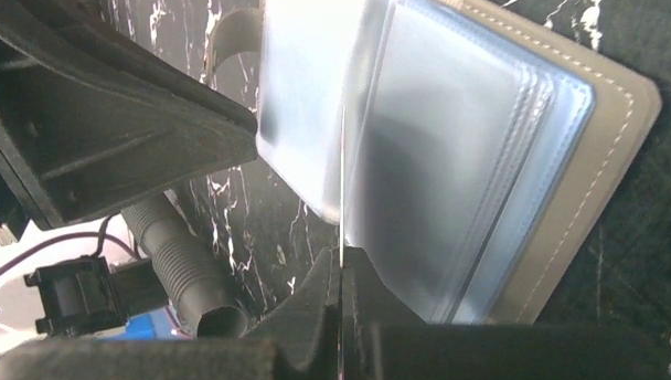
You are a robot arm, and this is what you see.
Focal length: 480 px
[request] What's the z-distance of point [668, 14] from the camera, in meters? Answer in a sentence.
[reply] Point [668, 14] has a depth from the camera of 0.091 meters.
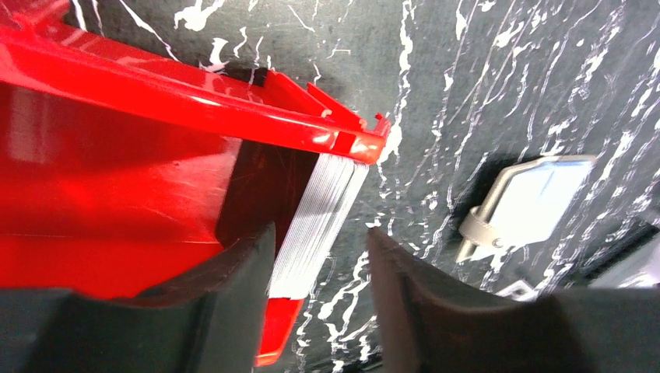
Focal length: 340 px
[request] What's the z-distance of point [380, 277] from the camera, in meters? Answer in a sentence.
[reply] Point [380, 277] has a depth from the camera of 0.112 meters.
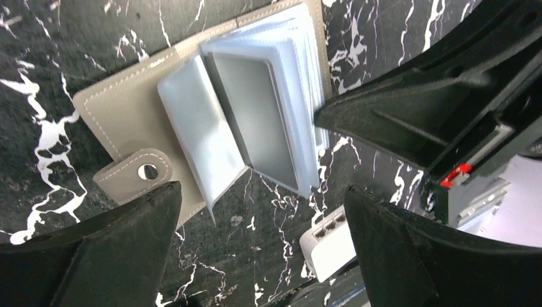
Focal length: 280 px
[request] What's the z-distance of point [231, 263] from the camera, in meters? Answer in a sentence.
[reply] Point [231, 263] has a depth from the camera of 0.263 meters.
